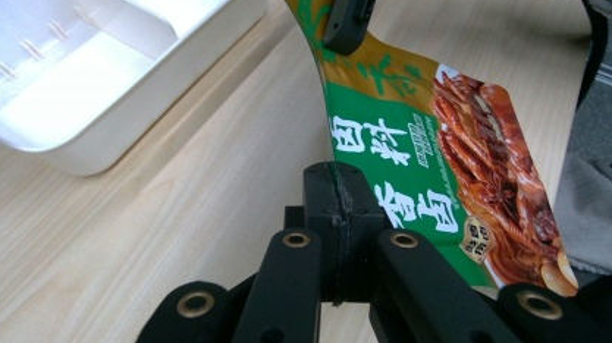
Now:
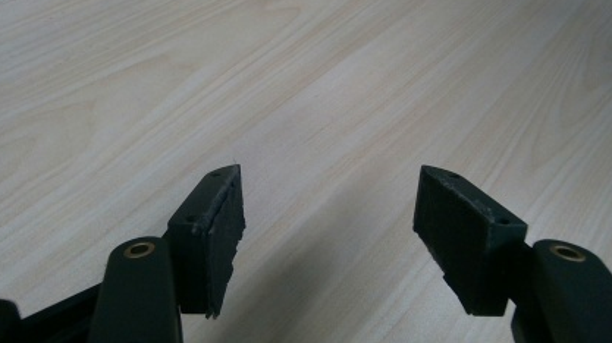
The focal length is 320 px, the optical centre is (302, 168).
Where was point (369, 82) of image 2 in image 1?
[247, 244]
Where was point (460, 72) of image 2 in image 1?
hidden
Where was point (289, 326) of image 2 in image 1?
out of view
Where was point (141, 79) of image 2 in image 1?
[33, 317]
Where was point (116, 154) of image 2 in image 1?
out of view
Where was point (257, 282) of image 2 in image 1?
out of view
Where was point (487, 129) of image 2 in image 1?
hidden
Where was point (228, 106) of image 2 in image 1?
[120, 318]
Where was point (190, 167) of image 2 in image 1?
out of view
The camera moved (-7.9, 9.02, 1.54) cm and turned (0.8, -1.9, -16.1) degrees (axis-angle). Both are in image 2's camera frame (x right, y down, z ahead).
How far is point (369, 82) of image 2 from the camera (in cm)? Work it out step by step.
Same point in image 1: (247, 244)
Lens distortion: small
With the camera's turn undone = (247, 244) rotated by (-0.8, 1.9, 16.1) degrees = (238, 231)
Parallax in y = 231 - 82 = 149 px
Pixels from centre = 231 - 168 = 63 px
Depth = (focal length * move down - pixels from centre * move ahead) / parallax = (320 * 9.02 - 63 * 1.54) / 149 = (2886.4 - 97.02) / 149 = 2789.38 / 149 = 18.7 cm
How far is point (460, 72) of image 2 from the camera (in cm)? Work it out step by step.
Same point in image 1: hidden, so can't triangulate
Estimated depth ≈ 19.7 cm
